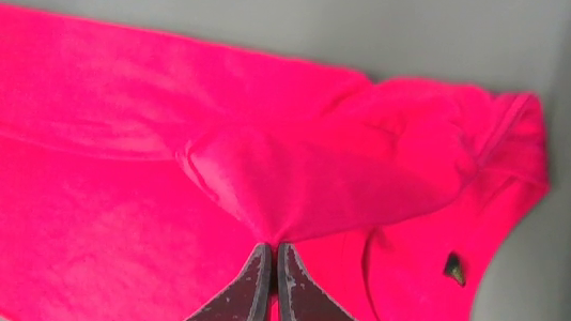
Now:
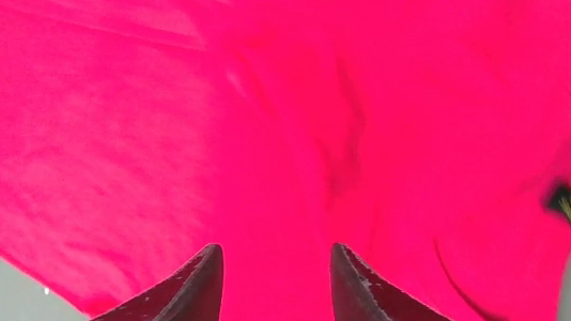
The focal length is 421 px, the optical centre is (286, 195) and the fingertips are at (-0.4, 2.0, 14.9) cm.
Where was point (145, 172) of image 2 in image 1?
[159, 269]
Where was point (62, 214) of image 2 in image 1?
[95, 306]
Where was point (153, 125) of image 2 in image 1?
[163, 233]
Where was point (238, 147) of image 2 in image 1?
[223, 244]
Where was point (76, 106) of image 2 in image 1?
[107, 222]
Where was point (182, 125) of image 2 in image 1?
[183, 231]
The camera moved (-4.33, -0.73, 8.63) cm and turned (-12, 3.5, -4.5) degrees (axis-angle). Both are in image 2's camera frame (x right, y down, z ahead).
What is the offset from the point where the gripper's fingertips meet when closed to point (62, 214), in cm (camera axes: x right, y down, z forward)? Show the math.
In image 1: (95, 306)
Lens distortion: small, but the shift is too small to rely on once the turn is undone
Depth by eye: about 30.8 cm
Right of the camera: about -16.6 cm
Down from the camera: about 1.4 cm
Offset = (right, down, depth) - fingertips = (-16.6, 1.4, 30.8) - (-0.4, 2.0, 14.9) = (-16.2, -0.6, 15.9) cm
Between the fingers? no
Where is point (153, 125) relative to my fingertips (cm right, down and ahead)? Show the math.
In image 1: (163, 233)
Lens distortion: small, but the shift is too small to rely on once the turn is undone
Depth by eye: about 27.3 cm
Right of the camera = (x - centre x) * depth / focal length = (153 - 286) * 27.3 / 421 = -8.6 cm
Down from the camera = (y - centre y) * depth / focal length = (125 - 195) * 27.3 / 421 = -4.5 cm
Offset = (right, down, depth) - fingertips = (-8.6, -4.5, 27.3) - (-0.4, 2.0, 14.9) = (-8.2, -6.5, 12.4) cm
Between the fingers? no
